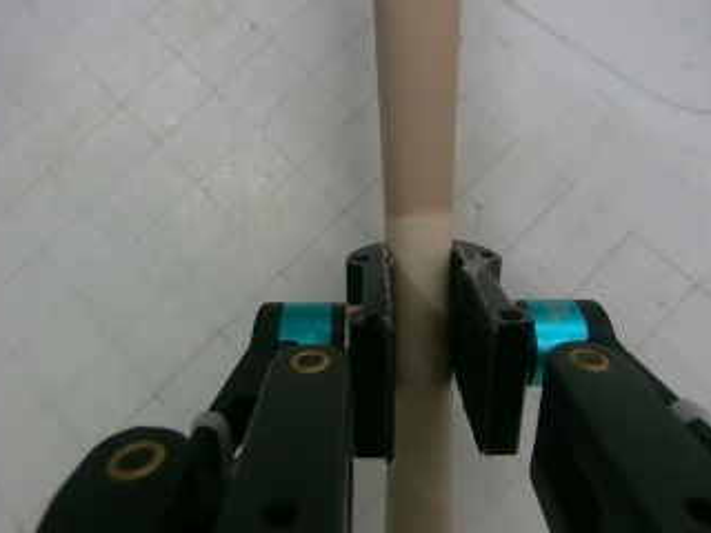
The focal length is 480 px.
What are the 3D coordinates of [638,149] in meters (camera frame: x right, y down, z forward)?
(0.075, -0.031, 0.125)

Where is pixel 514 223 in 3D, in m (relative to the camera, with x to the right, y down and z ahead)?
(0.042, -0.011, 0.126)

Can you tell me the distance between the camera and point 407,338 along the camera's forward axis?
0.297 feet

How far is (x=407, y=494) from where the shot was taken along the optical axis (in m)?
0.093

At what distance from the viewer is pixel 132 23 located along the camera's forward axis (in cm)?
16.2

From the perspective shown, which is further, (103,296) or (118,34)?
(118,34)

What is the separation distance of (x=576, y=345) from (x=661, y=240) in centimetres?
6.9

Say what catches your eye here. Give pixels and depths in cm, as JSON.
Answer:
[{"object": "handle", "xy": [421, 223], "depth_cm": 8.5}]

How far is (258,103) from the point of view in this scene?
0.147 meters

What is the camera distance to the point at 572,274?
0.121 metres

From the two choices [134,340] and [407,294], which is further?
[134,340]

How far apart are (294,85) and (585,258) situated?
9.7 centimetres

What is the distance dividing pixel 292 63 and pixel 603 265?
4.20 inches

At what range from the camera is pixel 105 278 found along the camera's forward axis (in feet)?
0.465

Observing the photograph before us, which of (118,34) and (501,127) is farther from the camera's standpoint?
(118,34)

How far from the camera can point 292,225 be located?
0.447 ft

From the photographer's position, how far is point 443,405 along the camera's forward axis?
0.092m

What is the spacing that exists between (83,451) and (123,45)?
12.6cm
